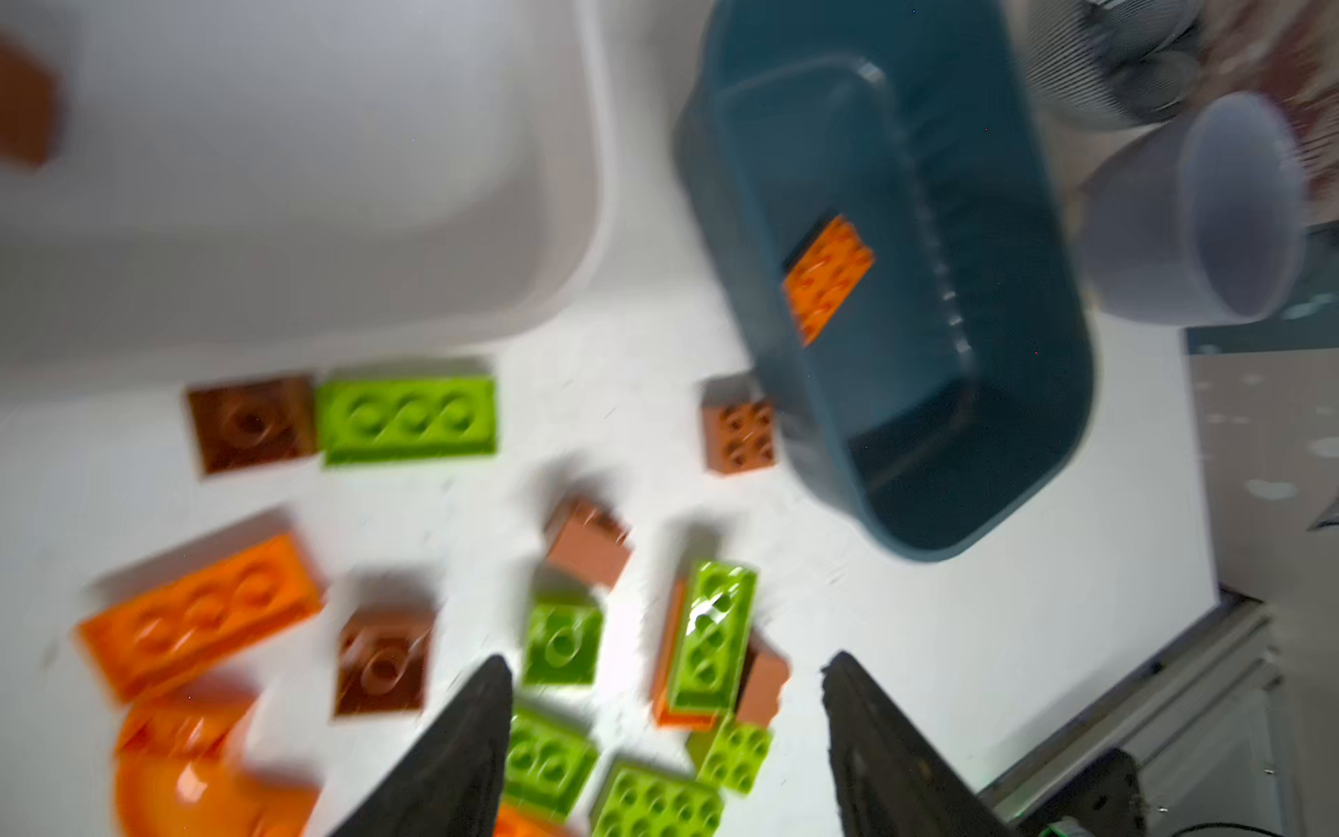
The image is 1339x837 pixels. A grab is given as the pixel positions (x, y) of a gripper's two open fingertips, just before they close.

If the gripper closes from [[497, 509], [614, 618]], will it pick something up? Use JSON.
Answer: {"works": false, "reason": "blocked"}

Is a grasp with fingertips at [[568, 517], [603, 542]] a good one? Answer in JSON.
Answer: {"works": false, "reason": "too_narrow"}

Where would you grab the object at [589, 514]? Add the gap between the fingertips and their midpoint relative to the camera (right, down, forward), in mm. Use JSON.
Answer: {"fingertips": [[558, 580], [610, 483]], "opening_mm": 47, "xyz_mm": [-38, 53, 217]}

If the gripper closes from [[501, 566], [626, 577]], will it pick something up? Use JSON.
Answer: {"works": false, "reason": "blocked"}

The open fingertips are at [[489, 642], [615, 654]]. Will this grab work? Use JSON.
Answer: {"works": true}

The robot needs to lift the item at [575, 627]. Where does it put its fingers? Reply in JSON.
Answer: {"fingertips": [[498, 624], [616, 627]]}

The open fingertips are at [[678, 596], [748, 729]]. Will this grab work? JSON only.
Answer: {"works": false, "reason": "too_narrow"}

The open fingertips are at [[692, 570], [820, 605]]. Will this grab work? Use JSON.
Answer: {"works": false, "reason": "finger_hits_object"}

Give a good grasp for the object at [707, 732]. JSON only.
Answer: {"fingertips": [[626, 682], [787, 643]]}

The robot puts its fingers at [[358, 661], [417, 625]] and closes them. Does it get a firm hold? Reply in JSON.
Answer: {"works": false, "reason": "too_narrow"}

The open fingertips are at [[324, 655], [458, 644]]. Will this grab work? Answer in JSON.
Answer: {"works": true}

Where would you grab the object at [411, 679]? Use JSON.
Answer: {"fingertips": [[316, 651], [464, 643]]}

